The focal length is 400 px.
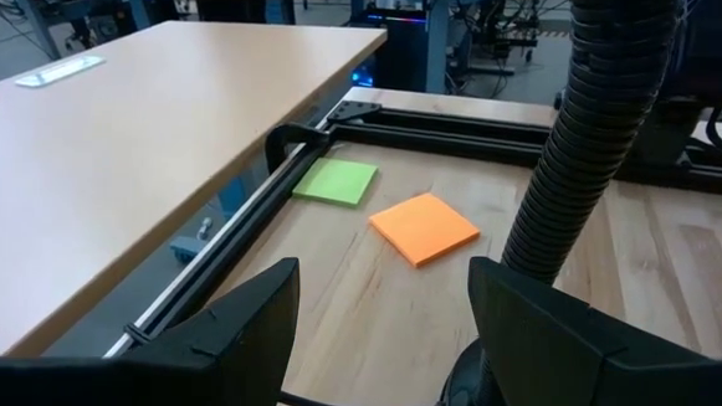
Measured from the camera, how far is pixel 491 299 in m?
0.092

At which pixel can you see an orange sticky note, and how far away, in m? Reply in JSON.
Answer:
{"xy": [423, 227], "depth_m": 0.383}

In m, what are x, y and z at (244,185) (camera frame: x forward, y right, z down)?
(0.577, -0.169, -0.025)

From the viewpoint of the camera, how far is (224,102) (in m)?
0.712

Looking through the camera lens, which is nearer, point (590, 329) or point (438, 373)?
point (590, 329)

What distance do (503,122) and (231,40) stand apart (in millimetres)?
811

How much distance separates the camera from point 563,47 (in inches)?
124.55

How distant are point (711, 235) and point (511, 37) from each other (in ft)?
10.071

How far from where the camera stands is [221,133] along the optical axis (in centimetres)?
61.8

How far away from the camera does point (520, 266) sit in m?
0.114

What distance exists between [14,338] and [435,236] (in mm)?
373

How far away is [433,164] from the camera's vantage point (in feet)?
1.568

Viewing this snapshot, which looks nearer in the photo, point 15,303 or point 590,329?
point 590,329

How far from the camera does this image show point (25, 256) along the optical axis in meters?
0.410

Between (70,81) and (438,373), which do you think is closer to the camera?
(438,373)

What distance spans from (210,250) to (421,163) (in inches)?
10.15

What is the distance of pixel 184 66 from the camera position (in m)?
0.884

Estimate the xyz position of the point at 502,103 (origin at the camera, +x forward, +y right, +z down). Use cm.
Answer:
(59.2, 20.7, -14.6)
